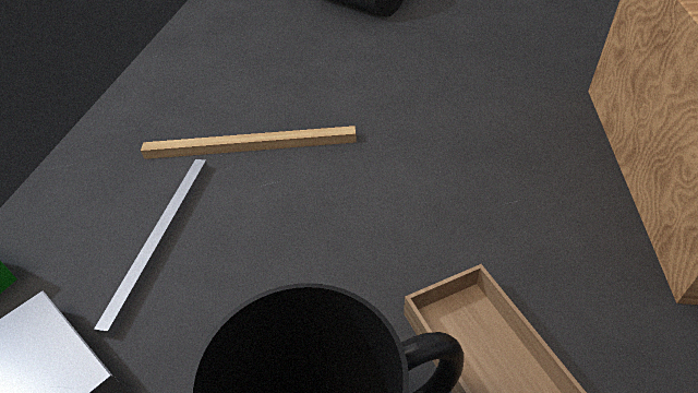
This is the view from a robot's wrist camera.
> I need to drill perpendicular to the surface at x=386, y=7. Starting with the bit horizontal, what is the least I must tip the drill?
~0°.
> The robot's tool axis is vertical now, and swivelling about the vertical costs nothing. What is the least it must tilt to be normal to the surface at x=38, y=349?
~0°.
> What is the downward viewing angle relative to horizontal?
~45°.
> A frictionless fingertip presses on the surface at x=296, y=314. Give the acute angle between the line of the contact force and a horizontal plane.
~0°.
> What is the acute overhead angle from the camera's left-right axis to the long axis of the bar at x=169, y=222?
~80°.
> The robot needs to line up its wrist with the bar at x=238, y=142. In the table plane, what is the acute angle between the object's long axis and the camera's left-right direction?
~4°.
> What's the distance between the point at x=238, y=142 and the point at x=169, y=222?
~86 mm.
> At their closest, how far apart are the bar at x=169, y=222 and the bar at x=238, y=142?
~14 mm.
